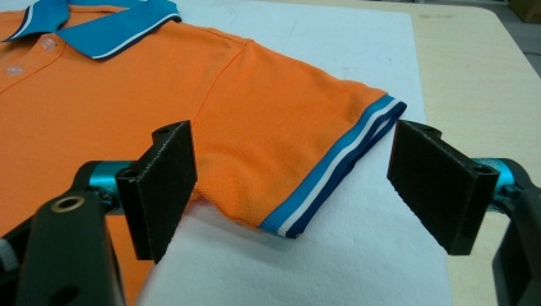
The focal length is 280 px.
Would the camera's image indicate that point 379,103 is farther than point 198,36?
No

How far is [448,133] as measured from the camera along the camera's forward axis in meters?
0.217

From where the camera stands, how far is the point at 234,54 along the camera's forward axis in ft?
0.842

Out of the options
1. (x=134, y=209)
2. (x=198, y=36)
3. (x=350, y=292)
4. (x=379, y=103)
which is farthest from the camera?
(x=198, y=36)

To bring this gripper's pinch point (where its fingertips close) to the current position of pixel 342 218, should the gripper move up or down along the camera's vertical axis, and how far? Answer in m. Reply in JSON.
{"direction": "down", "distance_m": 0.029}

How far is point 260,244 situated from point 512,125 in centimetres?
22.6

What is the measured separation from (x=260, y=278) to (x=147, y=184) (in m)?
0.083

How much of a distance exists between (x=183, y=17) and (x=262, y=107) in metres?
0.204

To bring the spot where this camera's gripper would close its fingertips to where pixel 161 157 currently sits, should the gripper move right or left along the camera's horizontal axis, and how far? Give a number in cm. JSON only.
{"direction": "left", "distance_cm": 4.0}

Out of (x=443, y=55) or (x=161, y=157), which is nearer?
(x=161, y=157)

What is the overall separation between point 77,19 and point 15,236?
0.364m

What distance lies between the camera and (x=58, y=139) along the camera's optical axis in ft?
0.646

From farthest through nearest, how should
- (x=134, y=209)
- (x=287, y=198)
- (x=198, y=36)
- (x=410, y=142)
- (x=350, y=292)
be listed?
1. (x=198, y=36)
2. (x=287, y=198)
3. (x=350, y=292)
4. (x=410, y=142)
5. (x=134, y=209)

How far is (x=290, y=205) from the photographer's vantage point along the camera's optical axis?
0.497 feet

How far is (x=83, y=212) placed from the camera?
0.207 ft

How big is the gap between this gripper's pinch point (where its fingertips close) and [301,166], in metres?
0.060

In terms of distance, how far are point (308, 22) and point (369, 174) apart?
0.213 m

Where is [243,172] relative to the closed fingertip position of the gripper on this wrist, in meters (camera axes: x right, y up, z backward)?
(-0.025, -0.006, -0.056)

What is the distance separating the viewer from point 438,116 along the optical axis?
22.8 centimetres

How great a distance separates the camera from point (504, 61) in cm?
28.2

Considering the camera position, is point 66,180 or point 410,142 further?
point 66,180

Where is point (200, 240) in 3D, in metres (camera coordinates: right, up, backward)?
(-0.036, -0.046, -0.146)

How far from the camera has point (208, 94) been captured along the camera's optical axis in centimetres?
22.3

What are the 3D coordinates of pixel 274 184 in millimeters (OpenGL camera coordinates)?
(3, -19, -163)

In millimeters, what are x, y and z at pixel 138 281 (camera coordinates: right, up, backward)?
(-63, -61, -132)

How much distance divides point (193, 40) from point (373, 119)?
19.5 centimetres

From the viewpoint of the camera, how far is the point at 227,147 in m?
0.187
